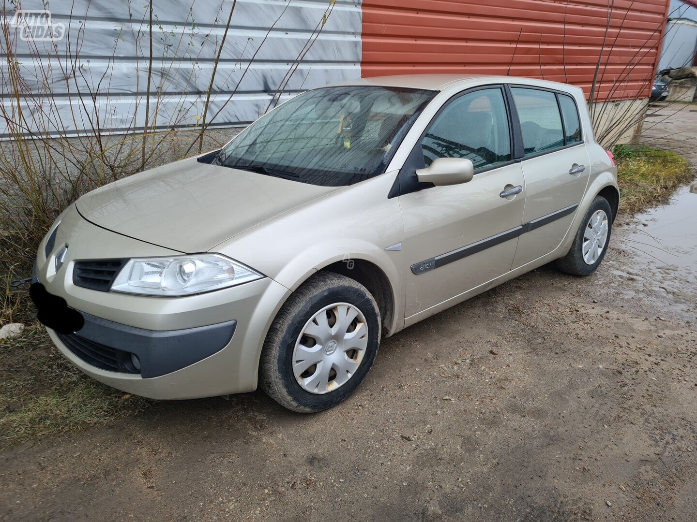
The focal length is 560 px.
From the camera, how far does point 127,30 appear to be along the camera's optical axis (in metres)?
4.41

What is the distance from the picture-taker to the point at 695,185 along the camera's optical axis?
7723 millimetres

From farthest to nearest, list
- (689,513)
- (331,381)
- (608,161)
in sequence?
(608,161), (331,381), (689,513)

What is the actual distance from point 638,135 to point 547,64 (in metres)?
2.91

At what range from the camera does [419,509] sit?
2.14 m

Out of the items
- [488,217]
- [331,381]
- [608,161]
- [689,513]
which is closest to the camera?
[689,513]

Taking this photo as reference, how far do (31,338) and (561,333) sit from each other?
3212 millimetres

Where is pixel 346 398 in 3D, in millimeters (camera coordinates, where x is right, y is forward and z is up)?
(-9, 2799, -694)

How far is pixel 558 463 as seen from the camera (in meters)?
2.39

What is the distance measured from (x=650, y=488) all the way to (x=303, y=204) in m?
1.88

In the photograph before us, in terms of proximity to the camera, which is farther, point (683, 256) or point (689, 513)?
point (683, 256)

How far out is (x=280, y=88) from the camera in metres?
5.45

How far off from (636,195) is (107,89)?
5.89 metres

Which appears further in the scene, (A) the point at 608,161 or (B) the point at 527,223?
(A) the point at 608,161

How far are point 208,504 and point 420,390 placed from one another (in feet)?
3.99

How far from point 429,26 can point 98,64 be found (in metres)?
3.86

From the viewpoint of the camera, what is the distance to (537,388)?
2936 mm

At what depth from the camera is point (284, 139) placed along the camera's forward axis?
128 inches

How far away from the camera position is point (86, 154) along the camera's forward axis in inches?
167

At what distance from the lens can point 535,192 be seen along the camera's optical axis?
350 centimetres

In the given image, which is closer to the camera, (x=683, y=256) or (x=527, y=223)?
(x=527, y=223)

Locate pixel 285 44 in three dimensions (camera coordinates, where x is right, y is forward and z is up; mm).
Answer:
(-609, 5355, 2092)

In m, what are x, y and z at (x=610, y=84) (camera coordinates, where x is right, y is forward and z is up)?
(4.63, 9.83, 3.13)
